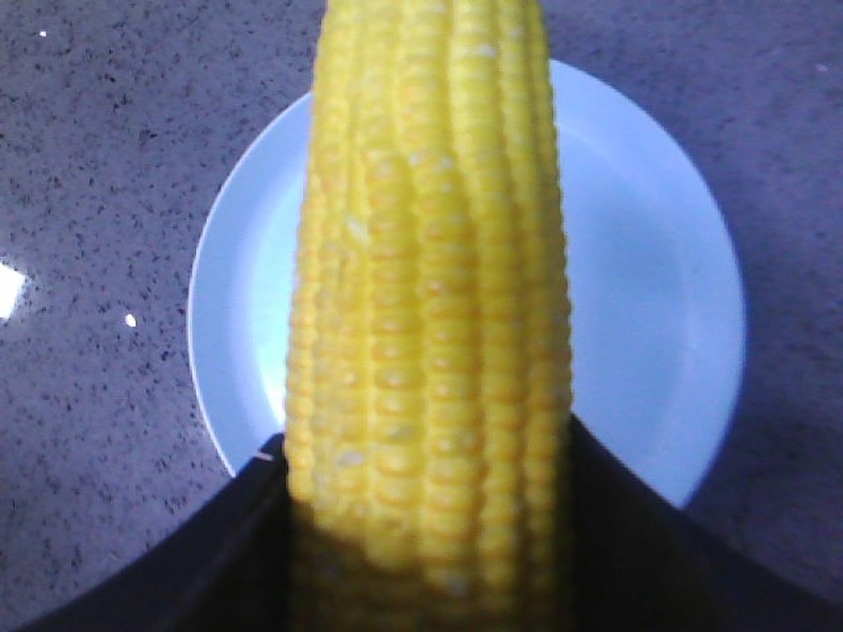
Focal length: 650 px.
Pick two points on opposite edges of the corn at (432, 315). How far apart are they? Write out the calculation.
Physical size ≈ 4.2 cm
Endpoints: (291, 315), (569, 315)
Size in the image = 569 − 291 = 278 px
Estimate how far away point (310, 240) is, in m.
0.10
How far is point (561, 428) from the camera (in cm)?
9.2
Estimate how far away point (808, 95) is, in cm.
22.9
